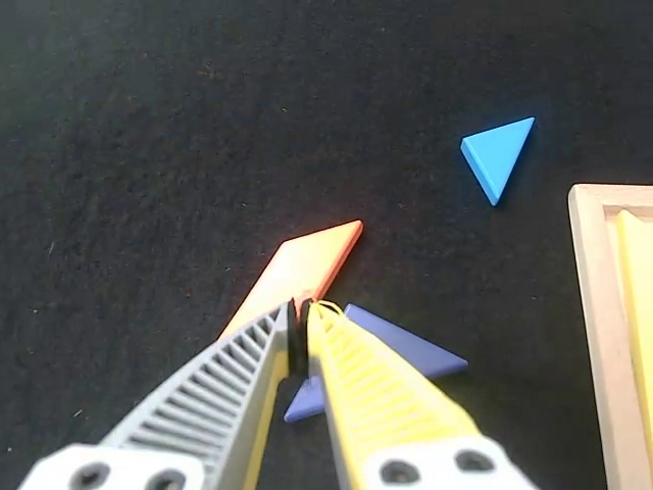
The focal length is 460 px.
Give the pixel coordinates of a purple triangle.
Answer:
(403, 352)

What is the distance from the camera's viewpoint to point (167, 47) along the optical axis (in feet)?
0.904

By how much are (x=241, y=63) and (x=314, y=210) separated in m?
0.108

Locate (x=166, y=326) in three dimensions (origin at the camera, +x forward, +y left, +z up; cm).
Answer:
(19.6, 6.3, -3.6)

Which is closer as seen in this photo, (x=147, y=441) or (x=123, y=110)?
(x=147, y=441)

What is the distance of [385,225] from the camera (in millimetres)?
200

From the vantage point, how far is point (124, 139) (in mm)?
246

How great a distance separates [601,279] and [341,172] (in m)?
0.113

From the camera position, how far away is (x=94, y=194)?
233 mm

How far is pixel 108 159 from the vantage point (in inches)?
9.51

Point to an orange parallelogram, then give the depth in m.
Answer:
[307,265], 0.191 m

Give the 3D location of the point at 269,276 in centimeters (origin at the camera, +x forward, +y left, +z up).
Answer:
(19.2, 1.9, -1.5)

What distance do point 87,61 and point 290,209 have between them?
0.171 meters

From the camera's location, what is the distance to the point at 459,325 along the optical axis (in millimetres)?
176

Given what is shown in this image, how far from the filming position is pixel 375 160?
21.6 cm

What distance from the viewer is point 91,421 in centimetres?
18.3

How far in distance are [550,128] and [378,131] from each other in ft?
0.253

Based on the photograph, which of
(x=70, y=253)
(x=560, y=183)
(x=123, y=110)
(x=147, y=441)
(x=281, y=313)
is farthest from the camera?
(x=123, y=110)

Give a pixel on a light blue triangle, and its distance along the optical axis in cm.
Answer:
(497, 155), 20.2 cm

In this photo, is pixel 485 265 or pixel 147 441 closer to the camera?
pixel 147 441
